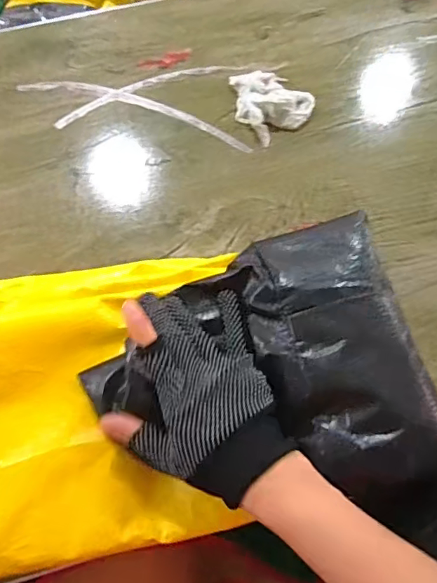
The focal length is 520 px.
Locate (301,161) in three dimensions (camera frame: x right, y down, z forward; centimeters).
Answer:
(9.0, -14.2, 55.5)

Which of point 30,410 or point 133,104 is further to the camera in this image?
point 133,104

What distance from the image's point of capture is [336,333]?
0.407 metres

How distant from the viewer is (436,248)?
20.74 inches

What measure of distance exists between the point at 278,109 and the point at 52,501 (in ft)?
1.432

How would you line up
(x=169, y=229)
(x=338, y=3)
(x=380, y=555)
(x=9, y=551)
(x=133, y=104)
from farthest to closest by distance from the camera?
(x=338, y=3), (x=133, y=104), (x=169, y=229), (x=9, y=551), (x=380, y=555)

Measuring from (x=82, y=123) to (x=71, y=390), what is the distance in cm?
30.9

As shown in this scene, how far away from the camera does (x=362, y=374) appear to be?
39.8 centimetres

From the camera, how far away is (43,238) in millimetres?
511

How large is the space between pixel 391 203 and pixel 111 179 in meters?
0.295

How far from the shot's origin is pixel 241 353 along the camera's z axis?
0.410 metres

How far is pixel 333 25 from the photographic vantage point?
2.059 feet

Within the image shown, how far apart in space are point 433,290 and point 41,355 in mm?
364

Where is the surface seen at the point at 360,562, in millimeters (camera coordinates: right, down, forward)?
(91, 173, 352)

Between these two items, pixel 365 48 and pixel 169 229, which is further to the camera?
pixel 365 48

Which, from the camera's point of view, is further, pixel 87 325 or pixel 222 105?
pixel 222 105

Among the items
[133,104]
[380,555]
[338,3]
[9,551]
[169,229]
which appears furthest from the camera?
[338,3]

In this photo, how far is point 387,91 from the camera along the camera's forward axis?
23.55 inches

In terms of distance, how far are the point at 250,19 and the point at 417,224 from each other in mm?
329

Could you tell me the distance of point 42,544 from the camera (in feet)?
1.277

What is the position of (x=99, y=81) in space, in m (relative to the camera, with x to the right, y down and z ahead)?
(-0.141, -0.251, 0.590)

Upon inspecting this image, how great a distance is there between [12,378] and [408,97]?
1.707 feet

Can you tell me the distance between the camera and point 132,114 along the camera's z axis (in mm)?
570
